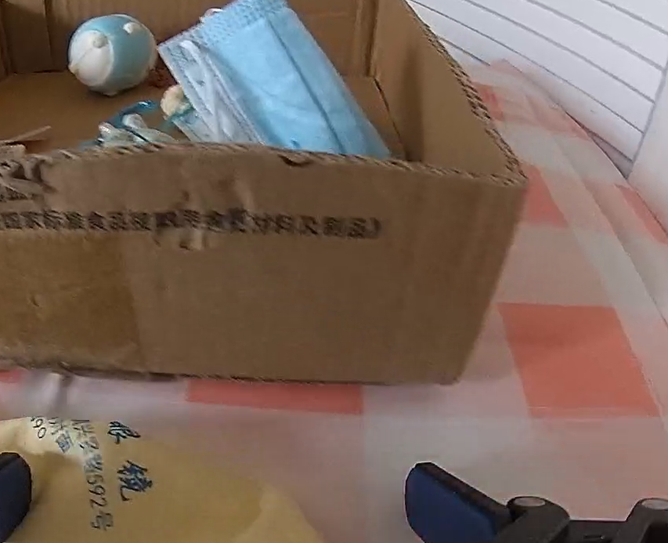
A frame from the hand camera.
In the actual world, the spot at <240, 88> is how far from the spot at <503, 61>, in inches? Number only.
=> 13.7
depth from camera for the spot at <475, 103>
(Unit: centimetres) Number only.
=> 17.4
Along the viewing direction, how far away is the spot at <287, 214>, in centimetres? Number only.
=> 13.2
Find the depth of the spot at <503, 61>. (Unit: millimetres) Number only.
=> 471
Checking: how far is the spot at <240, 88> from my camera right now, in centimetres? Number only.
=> 19.9
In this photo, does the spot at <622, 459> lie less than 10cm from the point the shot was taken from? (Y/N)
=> N.
